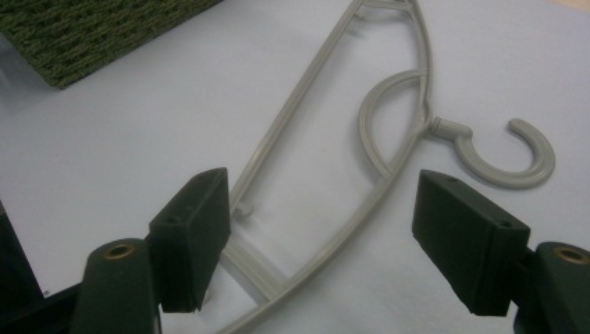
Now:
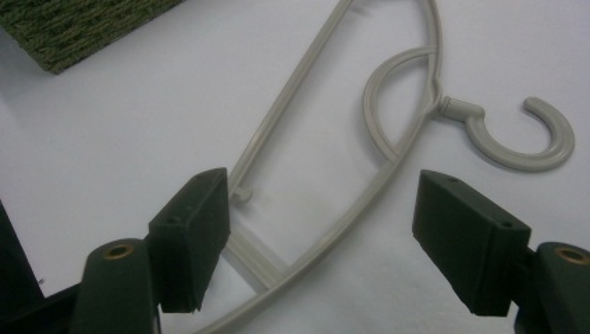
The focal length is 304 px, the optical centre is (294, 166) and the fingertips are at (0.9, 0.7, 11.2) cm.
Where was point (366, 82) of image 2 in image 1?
[361, 103]
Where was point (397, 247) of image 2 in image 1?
[391, 259]
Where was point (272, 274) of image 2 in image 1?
[272, 286]
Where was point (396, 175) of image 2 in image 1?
[390, 191]
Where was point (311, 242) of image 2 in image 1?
[310, 255]
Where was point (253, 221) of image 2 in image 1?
[255, 235]
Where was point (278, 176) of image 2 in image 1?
[279, 191]
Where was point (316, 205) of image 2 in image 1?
[315, 219]
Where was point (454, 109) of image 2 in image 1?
[444, 129]
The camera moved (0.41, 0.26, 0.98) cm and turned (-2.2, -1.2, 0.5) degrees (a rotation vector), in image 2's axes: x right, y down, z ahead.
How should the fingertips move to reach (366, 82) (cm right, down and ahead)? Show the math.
Same point in image 1: (361, 103)
Lens distortion: small
Without the rotation = (361, 103) rotated by (2.2, 1.2, -0.5) degrees = (368, 90)
Shift in y = 90 − 82 = 8 px, too small to triangulate
Estimated depth ≈ 23.2 cm
Right of the camera = (x − centre x) × depth ÷ focal length = (366 − 294) × 23.2 ÷ 304 = 5.5 cm
Down from the camera = (y − centre y) × depth ÷ focal length = (82 − 166) × 23.2 ÷ 304 = -6.4 cm
Offset = (right, down, depth) − fingertips = (5.5, -6.4, 23.2) − (0.9, 0.7, 11.2) = (4.6, -7.1, 12.0) cm
If I closed now, would that point be between the fingertips? no
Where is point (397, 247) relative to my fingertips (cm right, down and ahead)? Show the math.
Same point in image 1: (391, 259)
Lens distortion: small
Without the rotation = (391, 259) rotated by (2.2, 1.2, -0.5) degrees = (398, 246)
Shift in x = 398 − 397 = 1 px, too small to triangulate
Estimated depth ≈ 16.9 cm
Right of the camera = (x − centre x) × depth ÷ focal length = (397 − 294) × 16.9 ÷ 304 = 5.7 cm
Down from the camera = (y − centre y) × depth ÷ focal length = (247 − 166) × 16.9 ÷ 304 = 4.5 cm
Offset = (right, down, depth) − fingertips = (5.7, 4.5, 16.9) − (0.9, 0.7, 11.2) = (4.8, 3.8, 5.7) cm
If I closed now, would that point be between the fingertips? no
